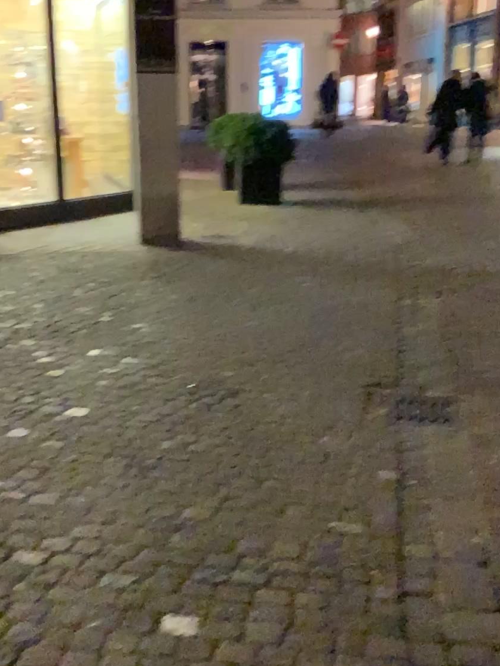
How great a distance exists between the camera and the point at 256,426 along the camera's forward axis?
12.7 ft

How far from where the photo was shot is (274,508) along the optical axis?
314 cm

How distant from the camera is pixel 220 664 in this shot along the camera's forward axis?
89.2 inches

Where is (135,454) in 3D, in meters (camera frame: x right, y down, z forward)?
(-0.42, 0.45, 3.53)

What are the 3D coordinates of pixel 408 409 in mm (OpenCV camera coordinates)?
(687, 331, 4127)

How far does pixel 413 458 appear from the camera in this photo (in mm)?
3585

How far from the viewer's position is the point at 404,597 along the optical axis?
2604 mm

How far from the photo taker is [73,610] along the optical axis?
2.46 m

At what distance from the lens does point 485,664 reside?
2292mm

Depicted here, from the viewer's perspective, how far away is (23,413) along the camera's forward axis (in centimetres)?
389

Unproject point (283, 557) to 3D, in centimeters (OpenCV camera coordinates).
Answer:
(10, 66, 281)

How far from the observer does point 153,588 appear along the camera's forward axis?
8.52ft
